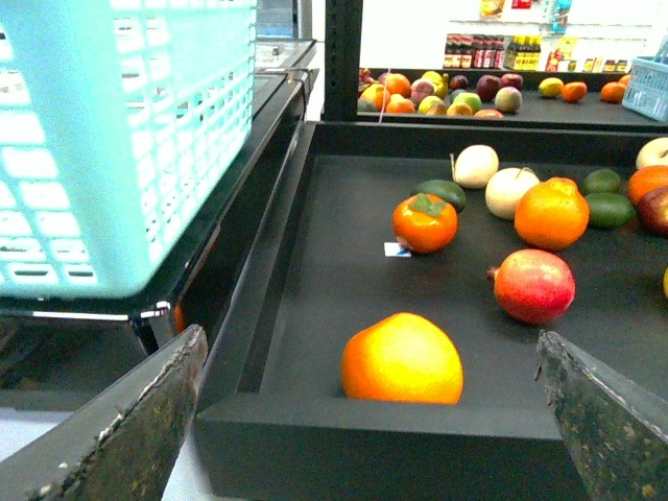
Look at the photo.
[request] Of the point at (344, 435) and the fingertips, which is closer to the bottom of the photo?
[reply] The point at (344, 435) is nearer the bottom of the photo than the fingertips.
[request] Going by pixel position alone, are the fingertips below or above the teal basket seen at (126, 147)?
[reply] In the picture, the fingertips are below the teal basket seen at (126, 147).
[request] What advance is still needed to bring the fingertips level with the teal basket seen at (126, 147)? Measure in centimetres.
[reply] Approx. 10.8cm.
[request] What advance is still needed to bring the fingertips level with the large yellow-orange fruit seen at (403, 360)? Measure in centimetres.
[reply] Approx. 15.3cm.
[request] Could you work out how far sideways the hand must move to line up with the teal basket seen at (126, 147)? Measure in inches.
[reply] It comes to 4.0in left.
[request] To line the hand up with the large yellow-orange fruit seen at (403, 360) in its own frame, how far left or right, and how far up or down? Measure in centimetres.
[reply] To line the gripper up with the large yellow-orange fruit seen at (403, 360) in its own frame, it should move 4.4cm right and 15.5cm down.
